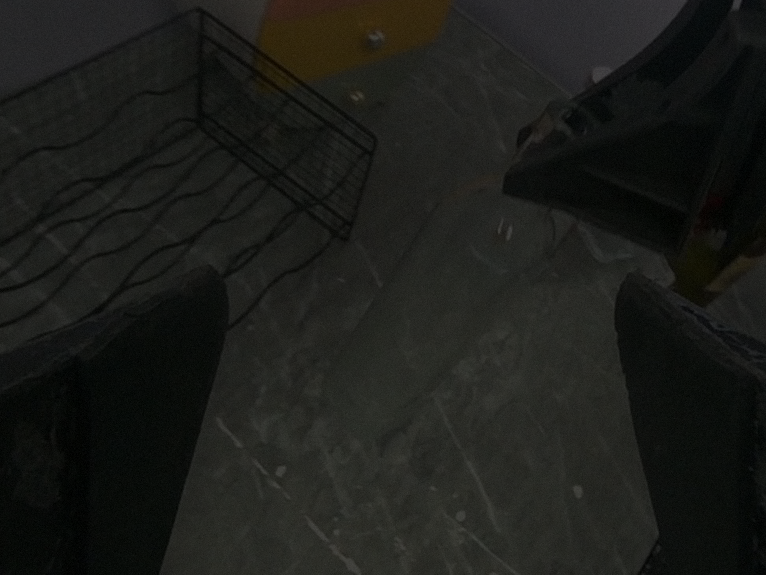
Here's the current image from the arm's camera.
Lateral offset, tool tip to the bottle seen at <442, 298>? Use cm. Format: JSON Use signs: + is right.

{"right_cm": 0.3}

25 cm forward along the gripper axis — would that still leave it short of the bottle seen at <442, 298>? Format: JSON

{"estimate": false}

